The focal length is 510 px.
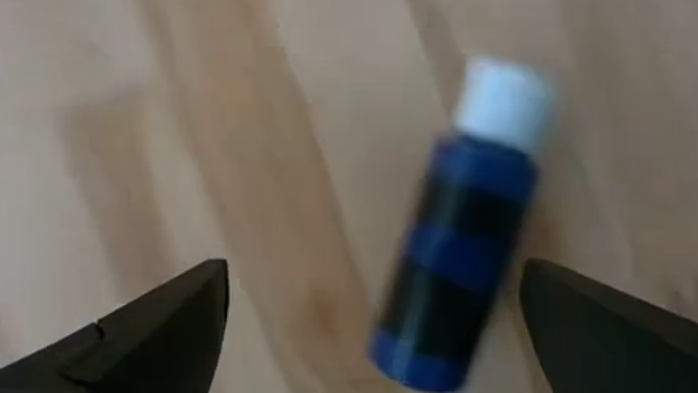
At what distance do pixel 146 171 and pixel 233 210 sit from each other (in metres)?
0.035

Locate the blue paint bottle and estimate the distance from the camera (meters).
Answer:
(457, 268), 0.148 meters

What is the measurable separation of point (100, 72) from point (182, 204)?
55 mm

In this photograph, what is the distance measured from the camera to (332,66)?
176 millimetres

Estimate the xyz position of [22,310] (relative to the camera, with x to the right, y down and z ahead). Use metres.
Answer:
(-0.124, 0.043, 0.187)

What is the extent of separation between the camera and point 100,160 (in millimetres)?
180

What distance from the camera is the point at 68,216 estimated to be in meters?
0.182

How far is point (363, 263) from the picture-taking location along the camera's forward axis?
7.23 inches

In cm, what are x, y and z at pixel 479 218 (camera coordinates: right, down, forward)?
(3.7, 0.6, 14.6)

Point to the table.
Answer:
(14, 185)

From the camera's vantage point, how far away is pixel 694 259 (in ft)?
0.599

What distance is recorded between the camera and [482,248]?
0.486 feet

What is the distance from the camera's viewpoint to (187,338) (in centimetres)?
8.3

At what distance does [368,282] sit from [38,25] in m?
0.150

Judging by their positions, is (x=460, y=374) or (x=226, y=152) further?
(x=226, y=152)

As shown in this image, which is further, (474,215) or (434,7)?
(434,7)

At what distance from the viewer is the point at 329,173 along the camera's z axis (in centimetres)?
18.0
